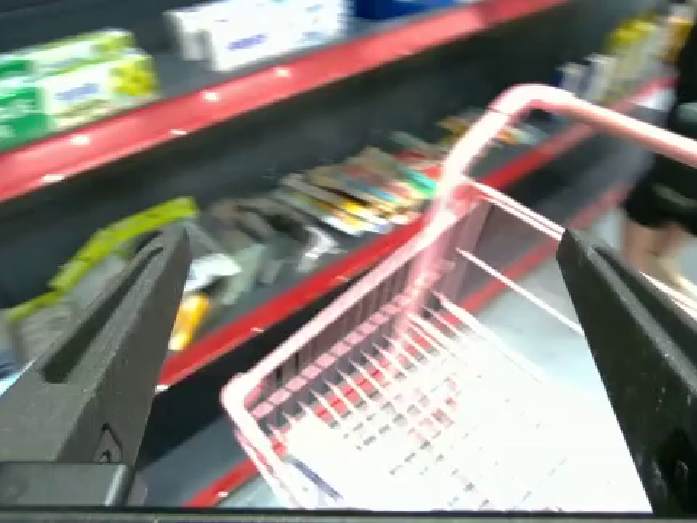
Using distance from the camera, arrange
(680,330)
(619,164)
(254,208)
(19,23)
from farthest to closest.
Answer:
1. (619,164)
2. (254,208)
3. (19,23)
4. (680,330)

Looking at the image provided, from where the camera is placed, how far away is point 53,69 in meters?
0.546

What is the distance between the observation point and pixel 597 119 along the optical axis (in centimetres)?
63.2

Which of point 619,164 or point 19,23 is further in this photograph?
point 619,164

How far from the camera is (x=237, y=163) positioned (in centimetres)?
102.3

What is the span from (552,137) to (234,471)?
3.762 ft

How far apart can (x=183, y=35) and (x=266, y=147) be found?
1.417ft

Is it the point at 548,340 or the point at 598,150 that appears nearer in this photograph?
the point at 548,340

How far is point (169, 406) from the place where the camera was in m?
1.053

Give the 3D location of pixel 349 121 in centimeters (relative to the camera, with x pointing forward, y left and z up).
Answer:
(116.7, 0.3, 34.4)

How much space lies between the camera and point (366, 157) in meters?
1.187

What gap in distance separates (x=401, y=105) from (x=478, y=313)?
26.10 inches

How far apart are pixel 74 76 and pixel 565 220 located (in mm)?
1468

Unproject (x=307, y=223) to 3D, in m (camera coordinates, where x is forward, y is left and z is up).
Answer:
(0.994, 0.091, 0.080)

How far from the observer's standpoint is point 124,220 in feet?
3.022

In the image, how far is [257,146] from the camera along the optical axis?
103.4cm

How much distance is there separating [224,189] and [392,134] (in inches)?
19.58

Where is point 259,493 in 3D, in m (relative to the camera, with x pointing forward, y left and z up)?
(1.112, 0.215, -0.550)

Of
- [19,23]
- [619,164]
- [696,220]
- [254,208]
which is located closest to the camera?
[19,23]

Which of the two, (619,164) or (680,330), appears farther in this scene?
(619,164)

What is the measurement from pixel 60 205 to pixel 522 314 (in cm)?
125.9

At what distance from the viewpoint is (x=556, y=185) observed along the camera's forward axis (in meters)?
1.667

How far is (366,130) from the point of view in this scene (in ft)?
4.009
